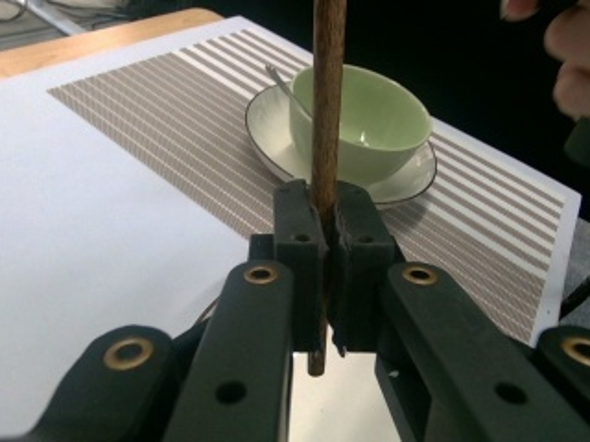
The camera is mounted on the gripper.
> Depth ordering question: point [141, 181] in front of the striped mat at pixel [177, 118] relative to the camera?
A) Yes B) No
A)
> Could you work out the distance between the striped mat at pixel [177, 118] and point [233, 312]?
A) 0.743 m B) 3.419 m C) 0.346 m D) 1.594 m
C)
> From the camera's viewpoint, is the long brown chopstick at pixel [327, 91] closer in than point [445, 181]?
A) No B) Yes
B)
